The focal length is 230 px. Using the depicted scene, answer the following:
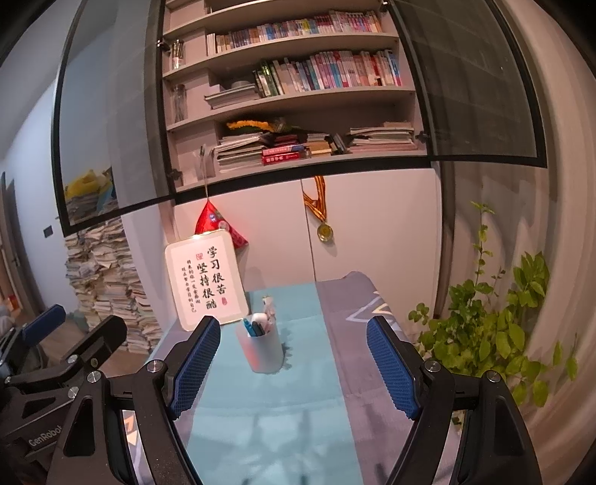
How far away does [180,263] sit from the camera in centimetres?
55.8

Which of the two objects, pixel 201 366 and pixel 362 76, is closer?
pixel 201 366

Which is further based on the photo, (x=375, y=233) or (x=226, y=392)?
(x=375, y=233)

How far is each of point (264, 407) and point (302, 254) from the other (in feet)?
2.007

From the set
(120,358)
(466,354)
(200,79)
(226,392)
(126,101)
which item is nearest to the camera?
(226,392)

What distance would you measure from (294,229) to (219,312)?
41.2 cm

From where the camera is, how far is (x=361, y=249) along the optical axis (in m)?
0.858

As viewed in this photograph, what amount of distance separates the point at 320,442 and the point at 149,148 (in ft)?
3.221

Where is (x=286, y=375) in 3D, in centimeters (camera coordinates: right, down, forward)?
(-2.0, 23.9, 37.1)

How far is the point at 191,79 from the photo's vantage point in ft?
2.456

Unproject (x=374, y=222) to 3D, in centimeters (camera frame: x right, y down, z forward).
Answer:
(27.9, -7.5, 82.7)

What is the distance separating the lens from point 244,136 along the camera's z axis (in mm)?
836

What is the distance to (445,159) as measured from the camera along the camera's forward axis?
26.04 inches

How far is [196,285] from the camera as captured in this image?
0.557 meters

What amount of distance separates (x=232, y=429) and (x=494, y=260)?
0.857 meters

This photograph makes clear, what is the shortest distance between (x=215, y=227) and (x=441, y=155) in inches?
34.40

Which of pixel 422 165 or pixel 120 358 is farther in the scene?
pixel 120 358

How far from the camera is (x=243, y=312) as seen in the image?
1.861 feet

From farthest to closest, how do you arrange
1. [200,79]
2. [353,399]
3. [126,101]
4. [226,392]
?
[200,79], [126,101], [226,392], [353,399]

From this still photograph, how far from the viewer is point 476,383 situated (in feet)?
0.180

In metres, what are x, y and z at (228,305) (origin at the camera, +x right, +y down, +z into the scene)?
(-0.177, 0.160, 0.563)

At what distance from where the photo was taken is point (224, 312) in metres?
0.557

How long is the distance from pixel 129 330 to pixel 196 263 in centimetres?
104.6
